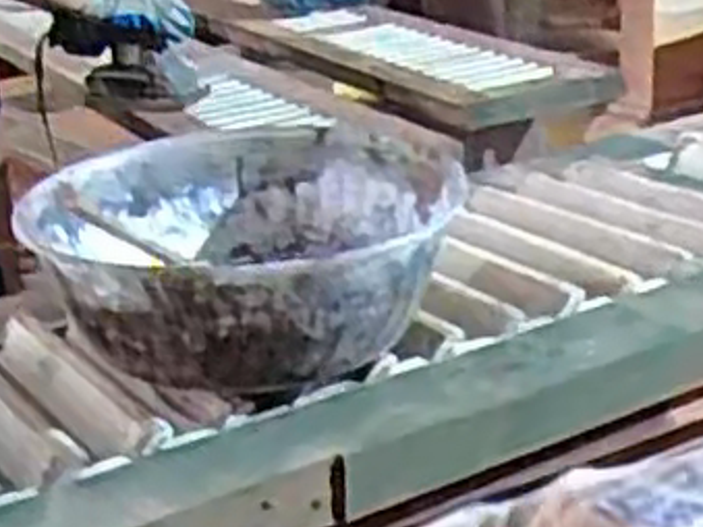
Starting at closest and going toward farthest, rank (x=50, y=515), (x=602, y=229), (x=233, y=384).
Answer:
(x=50, y=515) → (x=233, y=384) → (x=602, y=229)

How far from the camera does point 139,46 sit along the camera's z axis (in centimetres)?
194.1

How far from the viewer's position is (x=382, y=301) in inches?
23.83

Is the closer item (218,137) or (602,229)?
(218,137)

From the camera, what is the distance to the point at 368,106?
188.0 cm

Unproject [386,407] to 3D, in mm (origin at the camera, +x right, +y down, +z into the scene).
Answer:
(16, 66, 634)

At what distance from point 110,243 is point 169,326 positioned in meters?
0.161

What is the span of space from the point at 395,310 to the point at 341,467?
0.075 meters

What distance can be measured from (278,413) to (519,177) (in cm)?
33.8

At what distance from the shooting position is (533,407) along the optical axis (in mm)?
632

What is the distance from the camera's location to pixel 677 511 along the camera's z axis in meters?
0.271

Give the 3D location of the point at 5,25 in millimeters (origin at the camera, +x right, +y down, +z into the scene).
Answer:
(-637, -437, 2489)

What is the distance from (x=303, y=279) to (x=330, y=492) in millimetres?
94

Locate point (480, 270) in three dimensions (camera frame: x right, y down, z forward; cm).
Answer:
(6.9, 0.4, 75.5)

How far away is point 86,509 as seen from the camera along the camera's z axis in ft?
1.807

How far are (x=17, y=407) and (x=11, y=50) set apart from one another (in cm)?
197.3

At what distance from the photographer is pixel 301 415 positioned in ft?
2.048

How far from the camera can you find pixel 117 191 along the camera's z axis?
72.1 centimetres

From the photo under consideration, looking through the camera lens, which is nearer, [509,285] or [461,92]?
[509,285]

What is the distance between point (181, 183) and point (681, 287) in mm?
273

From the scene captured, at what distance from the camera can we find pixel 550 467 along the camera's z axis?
704 mm

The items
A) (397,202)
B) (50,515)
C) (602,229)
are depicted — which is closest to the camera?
(50,515)
